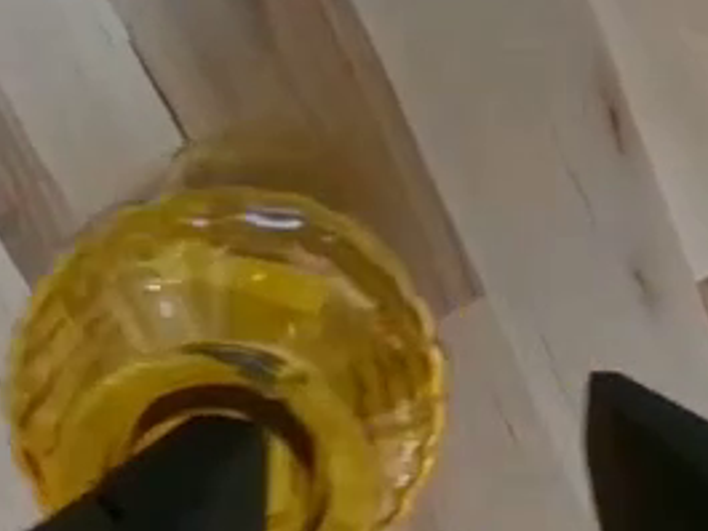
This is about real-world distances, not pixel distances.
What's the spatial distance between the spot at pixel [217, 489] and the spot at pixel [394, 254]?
11.7 cm
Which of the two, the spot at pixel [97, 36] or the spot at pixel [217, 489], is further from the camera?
The spot at pixel [97, 36]
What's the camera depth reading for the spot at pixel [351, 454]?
9.9 cm
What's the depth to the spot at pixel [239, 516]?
8.4 cm
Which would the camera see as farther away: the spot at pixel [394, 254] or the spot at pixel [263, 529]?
The spot at pixel [394, 254]
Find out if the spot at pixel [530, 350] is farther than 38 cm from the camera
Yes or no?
No
